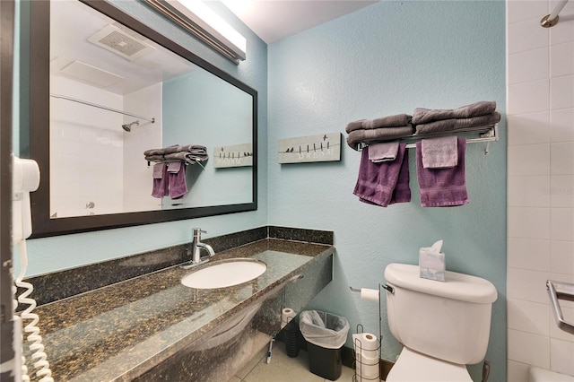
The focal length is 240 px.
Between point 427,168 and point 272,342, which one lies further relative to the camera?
point 272,342

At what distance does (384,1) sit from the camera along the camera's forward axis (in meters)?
1.42

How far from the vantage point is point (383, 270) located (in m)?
1.41

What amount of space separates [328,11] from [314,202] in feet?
4.05

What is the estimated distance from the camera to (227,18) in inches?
58.2

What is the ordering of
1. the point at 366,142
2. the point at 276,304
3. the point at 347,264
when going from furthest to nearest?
1. the point at 347,264
2. the point at 366,142
3. the point at 276,304

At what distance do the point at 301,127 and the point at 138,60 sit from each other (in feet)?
3.29

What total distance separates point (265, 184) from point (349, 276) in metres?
0.88

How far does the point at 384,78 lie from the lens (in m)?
1.43

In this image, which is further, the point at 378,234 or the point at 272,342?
the point at 272,342

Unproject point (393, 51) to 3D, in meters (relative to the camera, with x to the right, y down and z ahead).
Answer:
(0.63, -0.83, 1.40)

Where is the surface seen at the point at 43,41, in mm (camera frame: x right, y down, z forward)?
(-779, -477, 753)

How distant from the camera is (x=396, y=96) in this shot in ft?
4.57

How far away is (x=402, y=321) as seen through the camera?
116 centimetres

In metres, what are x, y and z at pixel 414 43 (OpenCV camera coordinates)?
(0.73, -0.84, 1.35)

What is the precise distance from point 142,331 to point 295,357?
52.2 inches

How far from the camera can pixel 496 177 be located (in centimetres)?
116

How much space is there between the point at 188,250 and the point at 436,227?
132 cm

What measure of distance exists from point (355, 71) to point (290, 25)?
578 millimetres

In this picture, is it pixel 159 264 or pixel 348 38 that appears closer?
pixel 159 264

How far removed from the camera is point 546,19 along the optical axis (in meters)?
1.05

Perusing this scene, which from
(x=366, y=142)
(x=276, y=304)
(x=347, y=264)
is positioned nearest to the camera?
(x=276, y=304)

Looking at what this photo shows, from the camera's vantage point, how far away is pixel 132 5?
987 millimetres
